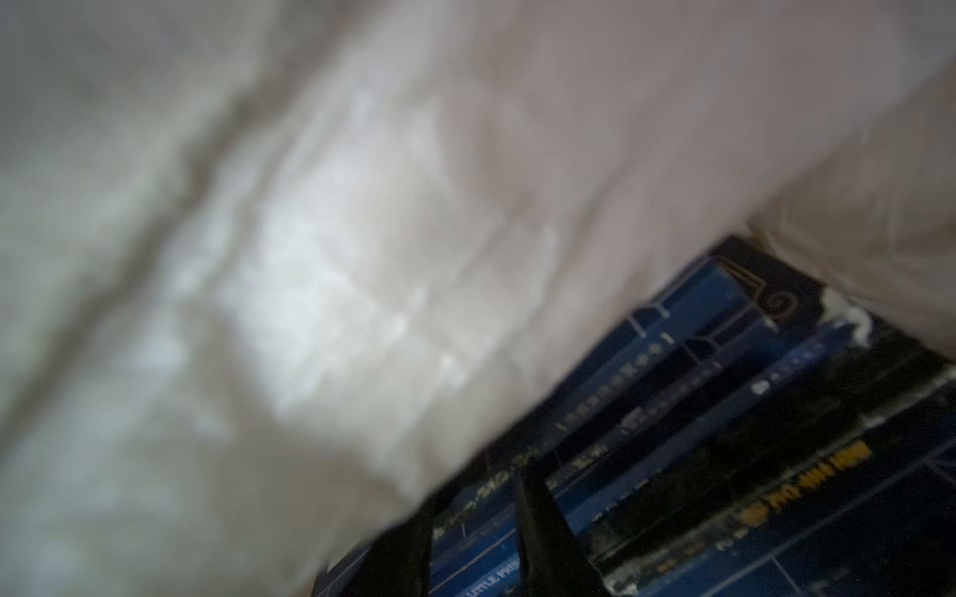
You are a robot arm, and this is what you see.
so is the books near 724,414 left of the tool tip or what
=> No
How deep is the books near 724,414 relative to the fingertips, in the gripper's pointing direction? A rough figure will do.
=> About 1 cm
